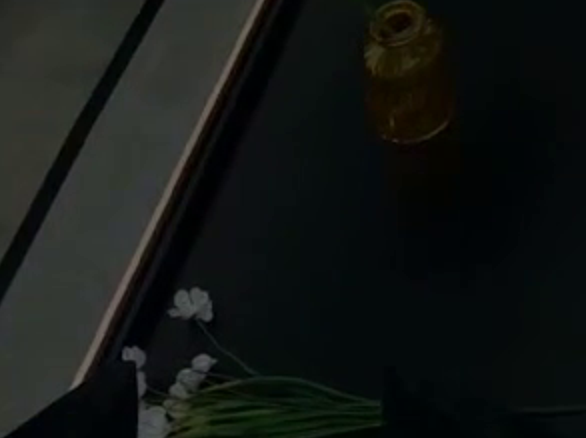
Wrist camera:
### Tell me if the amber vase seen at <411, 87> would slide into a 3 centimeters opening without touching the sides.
No

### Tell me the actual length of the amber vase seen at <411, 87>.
Approx. 10.2 centimeters

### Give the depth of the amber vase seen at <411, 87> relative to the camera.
Approx. 44.0 centimeters

